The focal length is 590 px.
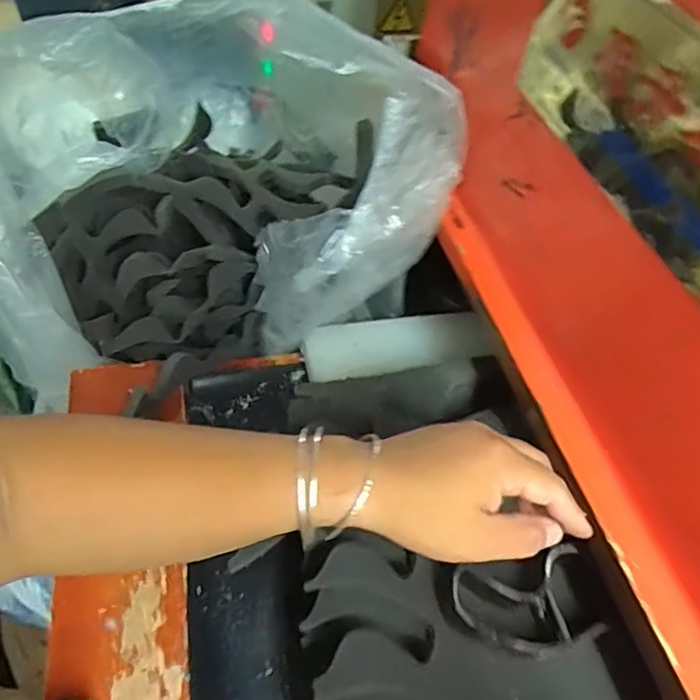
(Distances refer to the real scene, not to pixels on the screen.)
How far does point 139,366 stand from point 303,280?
20.8cm

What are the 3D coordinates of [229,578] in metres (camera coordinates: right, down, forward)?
(-0.100, 0.188, 0.492)

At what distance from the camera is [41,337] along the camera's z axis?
1.742ft

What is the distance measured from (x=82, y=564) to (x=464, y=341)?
0.41 metres

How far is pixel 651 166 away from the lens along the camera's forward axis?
2.056ft

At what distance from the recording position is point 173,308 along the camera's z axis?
1.998 feet

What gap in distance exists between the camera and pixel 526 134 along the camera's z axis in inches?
18.71

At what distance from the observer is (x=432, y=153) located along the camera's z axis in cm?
55.2

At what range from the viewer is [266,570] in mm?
510

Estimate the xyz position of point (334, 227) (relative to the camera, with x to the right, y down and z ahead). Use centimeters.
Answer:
(-1.4, -10.8, 51.6)

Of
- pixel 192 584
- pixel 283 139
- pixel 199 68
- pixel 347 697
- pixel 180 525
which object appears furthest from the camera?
pixel 283 139

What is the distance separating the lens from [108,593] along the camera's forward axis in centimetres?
45.8

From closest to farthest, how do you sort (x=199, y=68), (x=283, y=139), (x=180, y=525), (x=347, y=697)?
(x=180, y=525)
(x=347, y=697)
(x=199, y=68)
(x=283, y=139)

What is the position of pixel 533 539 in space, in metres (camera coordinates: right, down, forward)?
(0.099, 0.103, 0.335)

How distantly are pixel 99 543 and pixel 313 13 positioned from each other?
525 millimetres

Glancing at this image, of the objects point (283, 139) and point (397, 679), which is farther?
point (283, 139)

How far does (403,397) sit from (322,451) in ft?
0.66

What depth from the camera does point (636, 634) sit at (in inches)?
14.48

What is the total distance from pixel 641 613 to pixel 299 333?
0.37 metres

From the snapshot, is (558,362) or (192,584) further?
(192,584)

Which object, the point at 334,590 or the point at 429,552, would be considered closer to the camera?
the point at 429,552

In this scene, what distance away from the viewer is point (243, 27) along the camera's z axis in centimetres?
61.6

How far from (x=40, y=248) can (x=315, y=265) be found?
0.26 m
